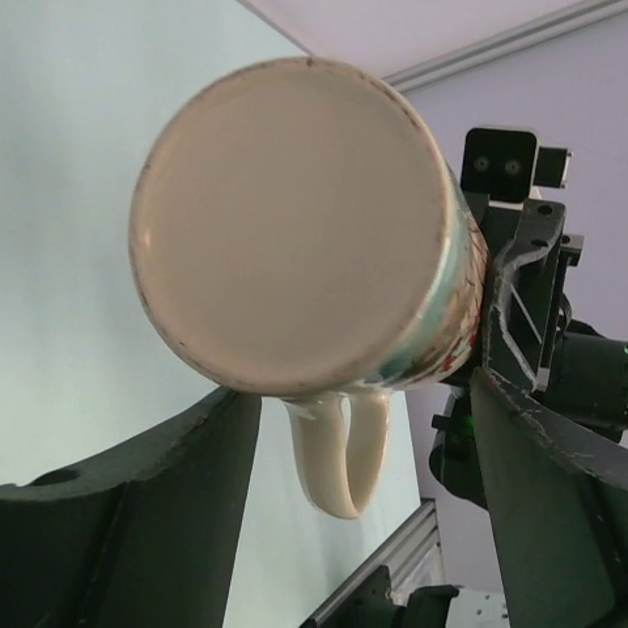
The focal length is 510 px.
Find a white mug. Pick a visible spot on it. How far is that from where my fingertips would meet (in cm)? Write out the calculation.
Where the fingertips would meet: at (365, 379), depth ≈ 14.9 cm
White mug: at (308, 249), depth ≈ 10.3 cm
Ahead = object depth - fingertip depth = 10.3 - 14.9 = -4.6 cm
Right of the fingertips ≈ -1.1 cm
Down from the fingertips ≈ -3.2 cm
Distance = √(ahead² + right² + down²) = √((-4.6)² + (-1.1)² + (-3.2)²) = 5.7 cm
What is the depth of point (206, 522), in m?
0.100
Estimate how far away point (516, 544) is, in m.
0.104
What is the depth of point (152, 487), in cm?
7.6
